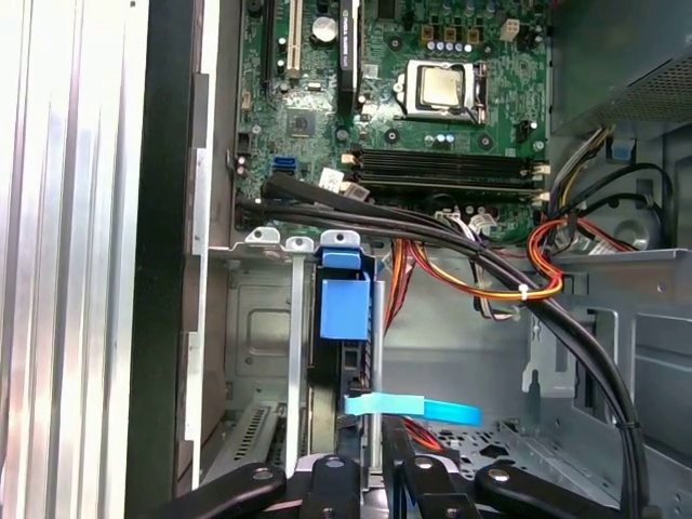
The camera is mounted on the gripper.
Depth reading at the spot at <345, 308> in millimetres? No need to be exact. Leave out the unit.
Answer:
189
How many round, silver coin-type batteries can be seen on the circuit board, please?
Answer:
There is one coin-type battery on the board.
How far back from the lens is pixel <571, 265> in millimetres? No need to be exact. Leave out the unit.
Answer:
300
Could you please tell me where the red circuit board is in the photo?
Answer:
The circuit board is green, at the top.
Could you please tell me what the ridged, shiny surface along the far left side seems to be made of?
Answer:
It seems to be made of silvery metal.
